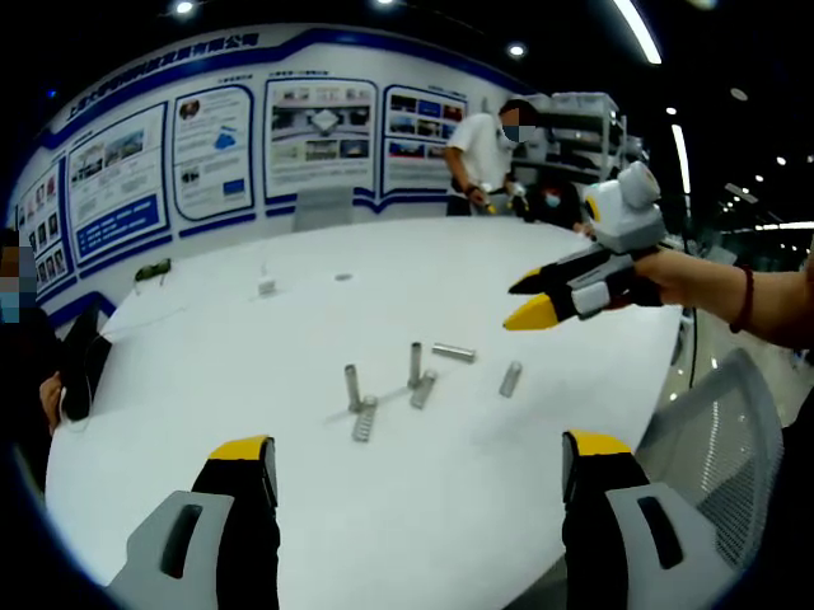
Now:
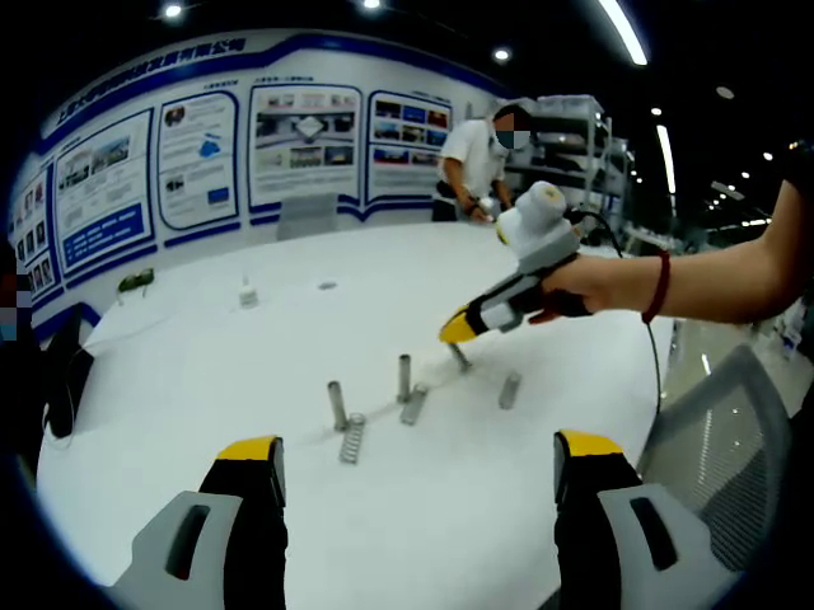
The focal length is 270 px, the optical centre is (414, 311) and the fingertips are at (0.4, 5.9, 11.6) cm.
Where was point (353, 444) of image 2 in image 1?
[366, 425]
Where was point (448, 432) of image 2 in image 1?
[454, 418]
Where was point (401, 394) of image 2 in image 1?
[411, 379]
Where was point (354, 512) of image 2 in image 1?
[363, 488]
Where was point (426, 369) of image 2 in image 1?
[435, 356]
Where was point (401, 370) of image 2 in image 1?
[412, 357]
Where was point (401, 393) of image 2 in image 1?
[411, 378]
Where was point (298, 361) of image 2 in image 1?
[315, 347]
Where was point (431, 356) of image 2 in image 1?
[441, 344]
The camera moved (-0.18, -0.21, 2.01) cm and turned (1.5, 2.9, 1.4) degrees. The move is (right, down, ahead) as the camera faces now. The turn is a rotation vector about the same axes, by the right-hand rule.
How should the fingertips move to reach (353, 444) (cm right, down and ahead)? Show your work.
Match in image 1: (366, 425)
Lens distortion: small
Corrected for the turn = (366, 425) rotated by (-1.5, -2.9, -1.4) degrees = (354, 436)
Disparity in y = 436 - 444 = -8 px, too small to triangulate
Depth by eye ≈ 22.6 cm
Right of the camera ≈ -5.7 cm
Down from the camera ≈ 12.4 cm
From the fingertips = (right, down, depth) - fingertips = (-5.7, 12.4, 22.6) - (0.4, 5.9, 11.6) = (-6.1, 6.5, 11.0) cm
Between the fingers? no
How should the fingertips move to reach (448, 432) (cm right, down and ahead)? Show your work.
Match in image 1: (454, 418)
Lens distortion: small
Corrected for the turn = (454, 418) rotated by (-1.5, -2.9, -1.4) degrees = (443, 425)
Disparity in y = 425 - 432 = -7 px, too small to triangulate
Depth by eye ≈ 24.6 cm
Right of the camera ≈ 3.4 cm
Down from the camera ≈ 11.9 cm
From the fingertips = (right, down, depth) - fingertips = (3.4, 11.9, 24.6) - (0.4, 5.9, 11.6) = (3.0, 6.0, 13.0) cm
Between the fingers? no
